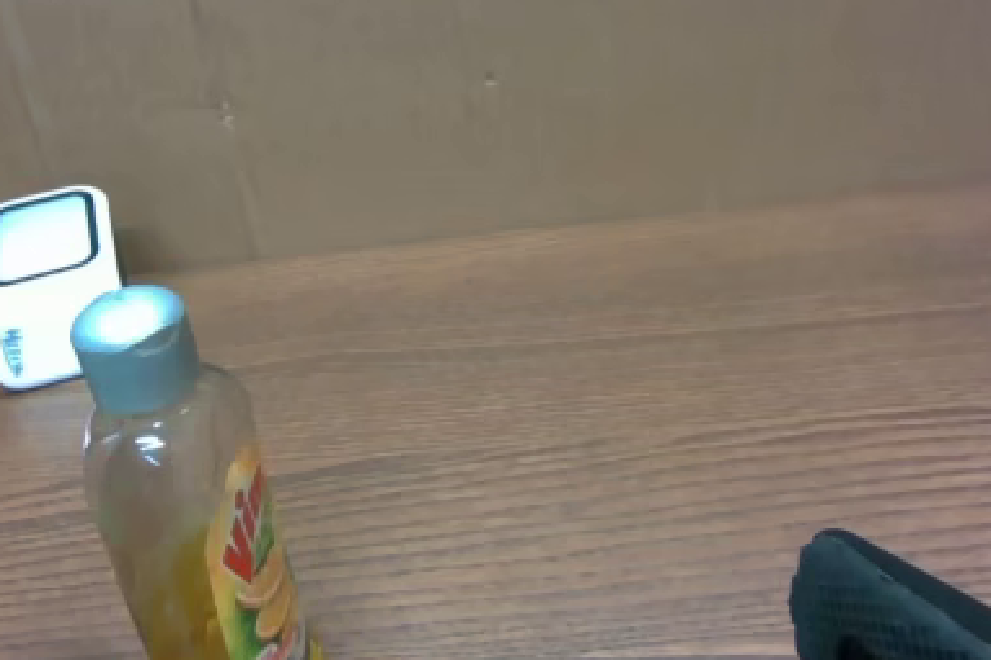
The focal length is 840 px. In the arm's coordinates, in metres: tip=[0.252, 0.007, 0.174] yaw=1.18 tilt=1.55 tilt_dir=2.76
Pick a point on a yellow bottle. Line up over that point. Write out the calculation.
Yellow bottle: pixel (174, 462)
Going straight down, the gripper lands: below the image
Offset right in the image ≈ -0.071 m
Offset up in the image ≈ 0.110 m
Image right, in the arm's axes = (cos(yaw), sin(yaw)) = (cos(1.18), sin(1.18)) = (0.381, 0.925)
Image up, in the arm's axes = (-sin(yaw), cos(yaw)) = (-0.925, 0.381)
Move = offset right · image right + offset up · image up = -0.071 · (0.381, 0.925) + 0.110 · (-0.925, 0.381) = (-0.129, -0.024) m
Goal = tip + move = (0.252, 0.007) + (-0.129, -0.024) = (0.123, -0.017) m
Distance to move = √((-0.129)² + (-0.024)²) = 0.131 m
Lined up before moving (within 0.02 m)? 0.131 ≥ 0.02, so no
